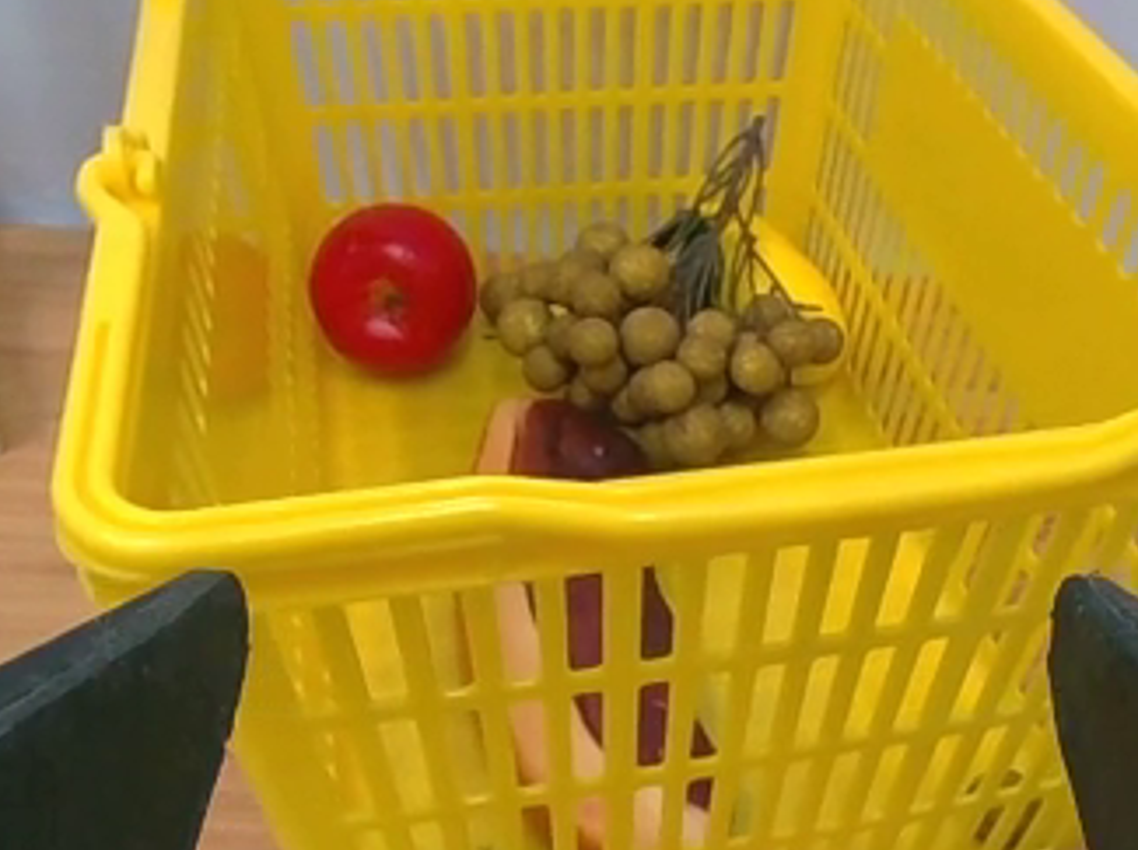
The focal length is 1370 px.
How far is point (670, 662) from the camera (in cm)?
32.3
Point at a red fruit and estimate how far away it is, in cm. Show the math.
Pixel: (397, 281)
Endpoints: (392, 204), (392, 372)
Size in pixels = 372 - 204 = 168 px
True size: about 7.9 cm
Distance = focal length * true size / size in pixels = 1370 * 7.9 / 168 = 64.4 cm
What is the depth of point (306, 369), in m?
0.605
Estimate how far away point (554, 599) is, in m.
0.293
